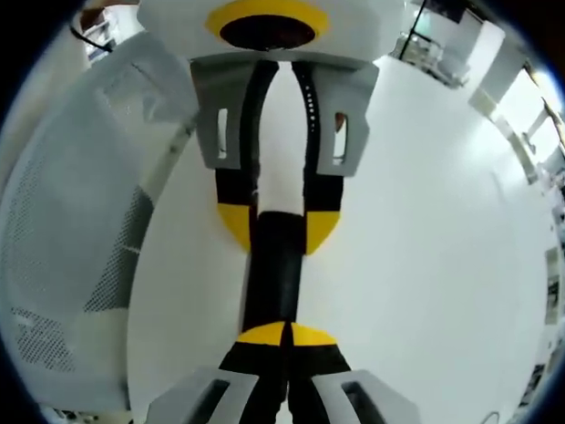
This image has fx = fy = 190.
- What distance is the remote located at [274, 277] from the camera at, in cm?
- 12.8 cm
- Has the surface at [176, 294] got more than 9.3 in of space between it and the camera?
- Nope
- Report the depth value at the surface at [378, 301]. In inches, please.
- 5.3 in
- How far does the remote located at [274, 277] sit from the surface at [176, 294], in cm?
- 8.5 cm
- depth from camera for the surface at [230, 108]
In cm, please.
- 8.8 cm
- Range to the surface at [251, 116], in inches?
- 3.9 in
